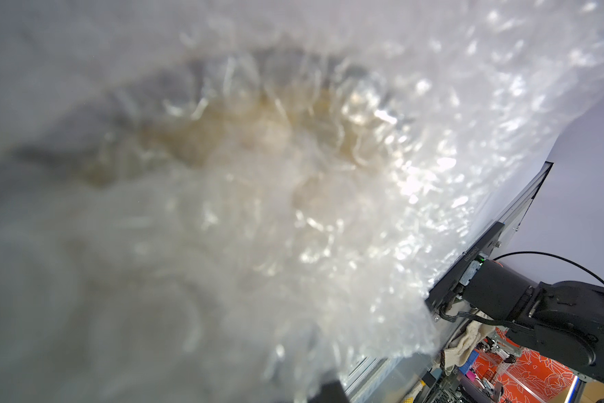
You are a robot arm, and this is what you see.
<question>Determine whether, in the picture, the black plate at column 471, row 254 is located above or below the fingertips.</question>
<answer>above</answer>
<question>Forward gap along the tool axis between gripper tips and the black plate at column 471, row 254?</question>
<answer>about 18.2 centimetres</answer>
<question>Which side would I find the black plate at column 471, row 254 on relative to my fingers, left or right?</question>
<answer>right</answer>
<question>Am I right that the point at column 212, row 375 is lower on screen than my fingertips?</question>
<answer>yes</answer>
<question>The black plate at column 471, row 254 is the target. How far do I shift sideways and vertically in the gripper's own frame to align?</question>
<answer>22.6 centimetres right, 10.9 centimetres down</answer>
